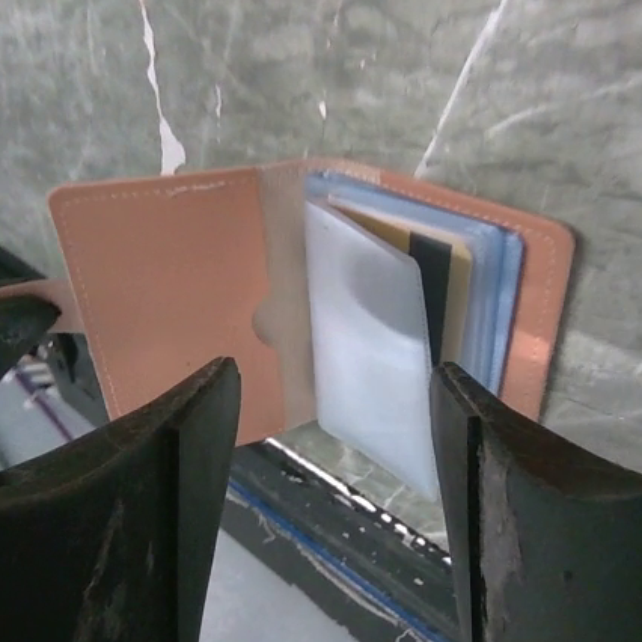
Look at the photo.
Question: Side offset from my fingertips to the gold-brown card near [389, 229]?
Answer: It comes to 12 millimetres right.

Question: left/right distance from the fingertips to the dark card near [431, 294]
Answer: About 23 millimetres right.

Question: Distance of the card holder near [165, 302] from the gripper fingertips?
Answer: Approximately 72 millimetres.

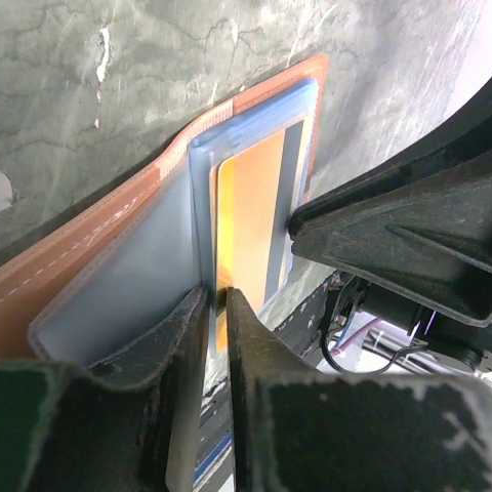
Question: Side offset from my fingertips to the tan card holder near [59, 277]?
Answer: It comes to 42 millimetres left.

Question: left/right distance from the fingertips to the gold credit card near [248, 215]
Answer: About 4 millimetres right.

